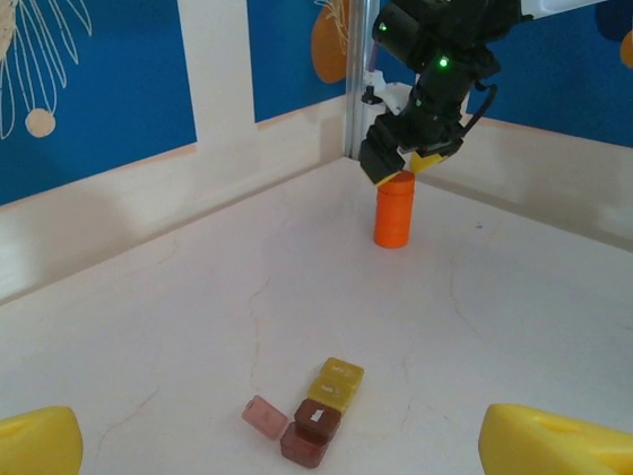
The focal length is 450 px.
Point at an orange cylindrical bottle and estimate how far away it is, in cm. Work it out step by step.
Pixel: (396, 195)
Endpoints: (377, 207), (412, 211)
Size in the image = √((412 − 377)² + (211 − 207)²) = 35 px
Real size ≈ 5.1 cm
Depth = focal length × real size ÷ size in the image = 450 × 5.1 ÷ 35 = 65.6 cm
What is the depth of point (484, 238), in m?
0.687
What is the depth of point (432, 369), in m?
0.479
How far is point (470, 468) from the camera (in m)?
0.386
